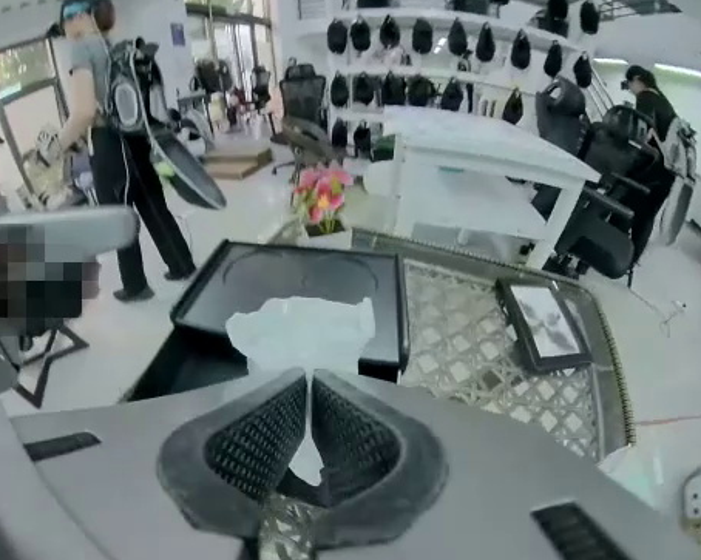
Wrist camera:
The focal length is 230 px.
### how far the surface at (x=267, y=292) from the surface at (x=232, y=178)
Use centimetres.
261.8 centimetres

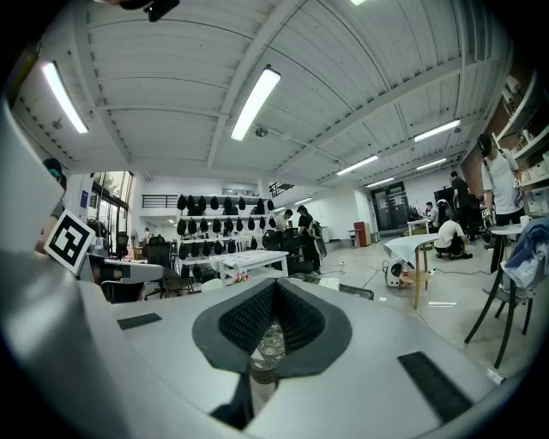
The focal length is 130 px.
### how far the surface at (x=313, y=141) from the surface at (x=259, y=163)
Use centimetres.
152.2 centimetres

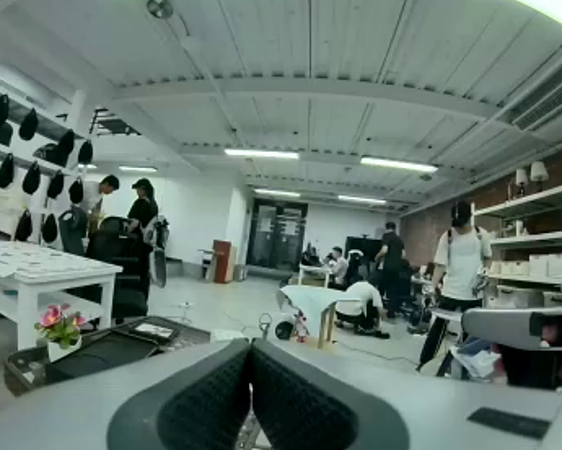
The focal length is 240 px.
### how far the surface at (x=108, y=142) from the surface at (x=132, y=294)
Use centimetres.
453.8 centimetres

